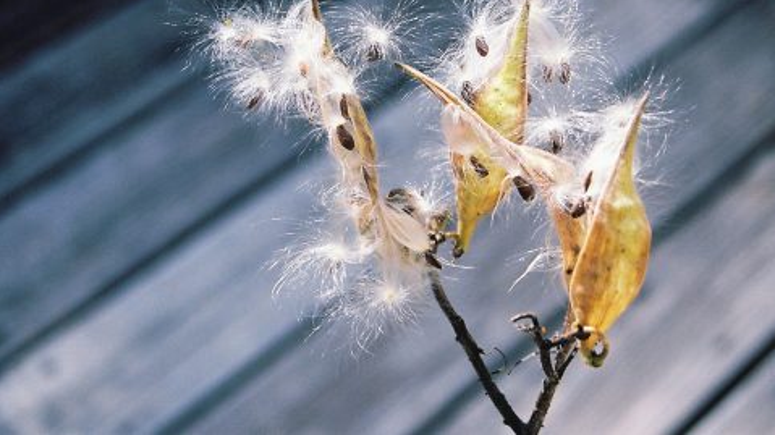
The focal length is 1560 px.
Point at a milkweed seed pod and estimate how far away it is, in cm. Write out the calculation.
Location: (612, 251)
Opposite edges: (592, 364), (644, 96)
Size in the image = sqrt((644 - 592)**2 + (364 - 96)**2) = 273 px
Real size ~ 8.2 cm
Depth = focal length * real size / size in the image = 1560 * 8.2 / 273 = 46.9 cm
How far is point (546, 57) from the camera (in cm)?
53.4
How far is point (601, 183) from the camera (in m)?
0.467
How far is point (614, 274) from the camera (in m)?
0.469
